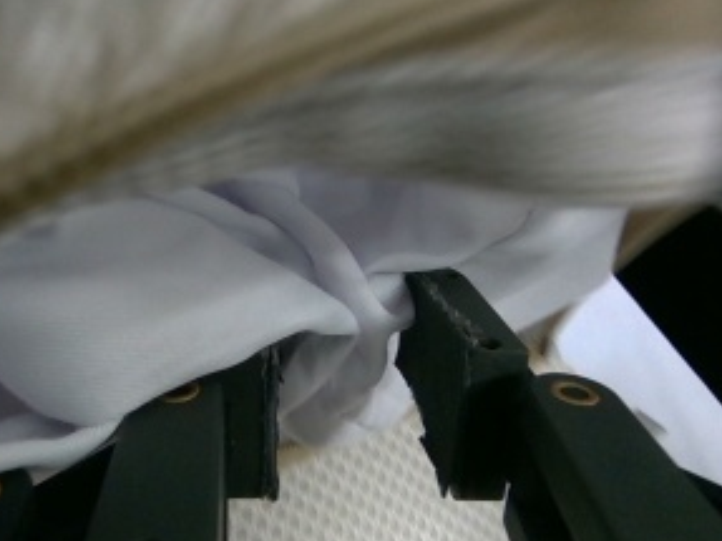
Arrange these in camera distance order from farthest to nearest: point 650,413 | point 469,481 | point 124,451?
point 650,413 > point 469,481 > point 124,451

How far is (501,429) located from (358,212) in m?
0.04

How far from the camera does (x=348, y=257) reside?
0.08m

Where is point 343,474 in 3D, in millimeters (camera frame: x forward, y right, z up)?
(141, -5, -52)

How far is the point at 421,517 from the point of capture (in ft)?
0.50

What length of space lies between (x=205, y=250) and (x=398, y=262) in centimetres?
3.3

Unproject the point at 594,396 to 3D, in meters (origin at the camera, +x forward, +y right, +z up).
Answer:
(0.070, 0.028, -0.015)

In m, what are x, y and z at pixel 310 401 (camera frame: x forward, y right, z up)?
(0.100, -0.009, -0.024)

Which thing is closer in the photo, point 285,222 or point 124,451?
point 124,451

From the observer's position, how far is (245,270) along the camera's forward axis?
70mm

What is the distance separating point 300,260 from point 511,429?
0.123ft

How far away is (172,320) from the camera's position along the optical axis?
62 mm

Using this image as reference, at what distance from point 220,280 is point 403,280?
3.4 centimetres

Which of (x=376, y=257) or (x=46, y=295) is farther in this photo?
(x=376, y=257)

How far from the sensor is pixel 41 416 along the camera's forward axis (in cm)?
5.8

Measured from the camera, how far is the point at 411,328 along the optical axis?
0.302 ft

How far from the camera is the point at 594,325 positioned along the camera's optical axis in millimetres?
273

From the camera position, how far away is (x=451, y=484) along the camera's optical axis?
0.08 m

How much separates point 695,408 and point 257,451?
0.28 metres

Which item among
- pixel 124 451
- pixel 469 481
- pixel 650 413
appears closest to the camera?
pixel 124 451

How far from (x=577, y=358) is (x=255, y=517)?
0.565 ft

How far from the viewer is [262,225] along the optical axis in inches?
3.16

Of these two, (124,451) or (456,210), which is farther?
(456,210)
